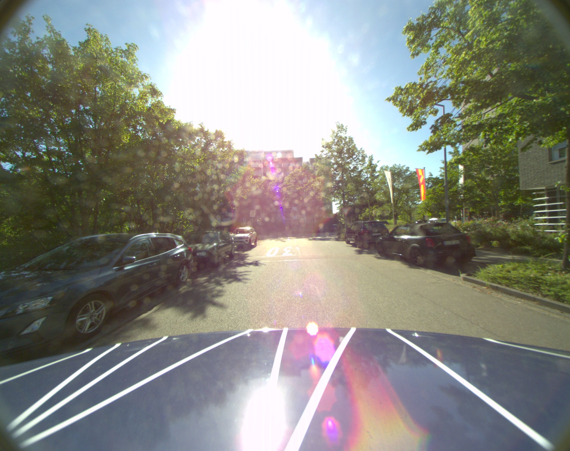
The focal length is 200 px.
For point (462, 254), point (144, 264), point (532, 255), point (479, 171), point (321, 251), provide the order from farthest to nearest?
point (479, 171) > point (321, 251) > point (532, 255) > point (462, 254) > point (144, 264)

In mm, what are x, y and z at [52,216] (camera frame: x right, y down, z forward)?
(-8748, -434, 7487)

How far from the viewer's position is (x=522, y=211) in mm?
54454

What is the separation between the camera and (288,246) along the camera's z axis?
15561mm

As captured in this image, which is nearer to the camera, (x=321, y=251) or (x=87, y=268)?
(x=87, y=268)

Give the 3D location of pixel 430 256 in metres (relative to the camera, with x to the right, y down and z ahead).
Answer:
(4.49, 0.90, 6.25)

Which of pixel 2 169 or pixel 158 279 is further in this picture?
pixel 2 169

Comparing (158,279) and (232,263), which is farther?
(232,263)

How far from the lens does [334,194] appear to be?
1939cm

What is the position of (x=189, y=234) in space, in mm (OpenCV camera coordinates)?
(-8281, 570, 17158)

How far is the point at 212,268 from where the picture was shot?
781cm

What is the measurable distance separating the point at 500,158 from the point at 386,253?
21752 millimetres

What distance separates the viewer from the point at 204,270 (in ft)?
26.0

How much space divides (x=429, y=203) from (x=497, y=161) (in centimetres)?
1244

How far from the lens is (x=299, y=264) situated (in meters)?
8.37

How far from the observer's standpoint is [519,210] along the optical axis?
52052mm

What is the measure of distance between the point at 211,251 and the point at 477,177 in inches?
1078

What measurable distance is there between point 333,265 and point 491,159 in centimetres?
2744

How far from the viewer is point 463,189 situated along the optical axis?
49.8 feet

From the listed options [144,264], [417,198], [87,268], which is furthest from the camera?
[417,198]

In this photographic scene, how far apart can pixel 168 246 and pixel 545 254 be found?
12104mm

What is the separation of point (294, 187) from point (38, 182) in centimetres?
2933

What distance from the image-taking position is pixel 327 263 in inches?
329
